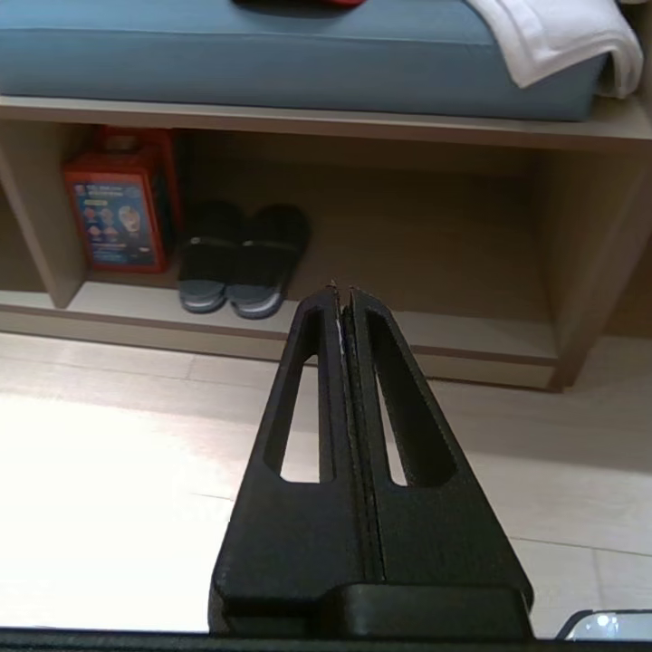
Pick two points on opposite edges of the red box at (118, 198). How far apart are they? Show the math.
True size ≈ 19.7 cm
Edges: (111, 151), (129, 270)
Size in pixels = √((129 - 111)² + (270 - 151)²) = 120 px
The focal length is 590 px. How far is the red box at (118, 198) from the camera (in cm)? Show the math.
Distance from the camera = focal length · true size / size in pixels = 590 · 19.7 / 120 = 96.9 cm
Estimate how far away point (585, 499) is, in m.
0.802
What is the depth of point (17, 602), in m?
0.724
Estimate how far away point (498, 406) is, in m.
0.908
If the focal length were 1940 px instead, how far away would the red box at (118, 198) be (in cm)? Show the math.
Distance from the camera = focal length · true size / size in pixels = 1940 · 19.7 / 120 = 318.5 cm
